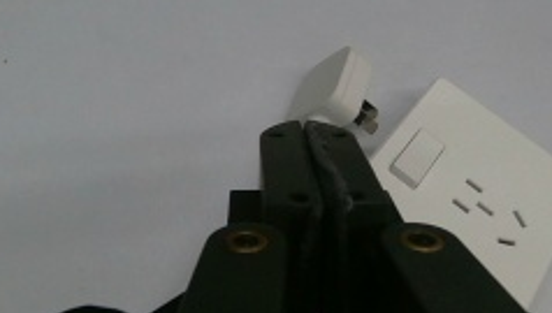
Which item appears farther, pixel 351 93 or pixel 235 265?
pixel 351 93

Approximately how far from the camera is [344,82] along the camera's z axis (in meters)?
0.22

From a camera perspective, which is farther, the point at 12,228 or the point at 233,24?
the point at 233,24

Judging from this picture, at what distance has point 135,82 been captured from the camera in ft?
0.79

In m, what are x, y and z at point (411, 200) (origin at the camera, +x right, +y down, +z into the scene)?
(0.056, 0.018, 0.210)

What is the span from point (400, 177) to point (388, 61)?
3.26 inches

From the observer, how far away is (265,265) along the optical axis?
0.225ft

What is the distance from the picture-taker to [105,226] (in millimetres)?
209

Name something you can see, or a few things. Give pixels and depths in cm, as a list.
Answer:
- strip [474,195]: 21.5 cm
- plug [335,84]: 21.7 cm

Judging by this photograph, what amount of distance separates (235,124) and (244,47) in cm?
4.5

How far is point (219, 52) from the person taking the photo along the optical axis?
0.26 m

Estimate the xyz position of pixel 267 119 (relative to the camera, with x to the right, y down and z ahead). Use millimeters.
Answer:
(-4, -18, 244)

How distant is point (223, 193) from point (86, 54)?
0.319 feet

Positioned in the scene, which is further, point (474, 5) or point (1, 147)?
point (474, 5)

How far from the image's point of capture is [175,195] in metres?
0.22

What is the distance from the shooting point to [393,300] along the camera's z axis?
0.07 m

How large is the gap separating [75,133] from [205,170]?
0.06m

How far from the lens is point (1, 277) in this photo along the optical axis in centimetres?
19.3
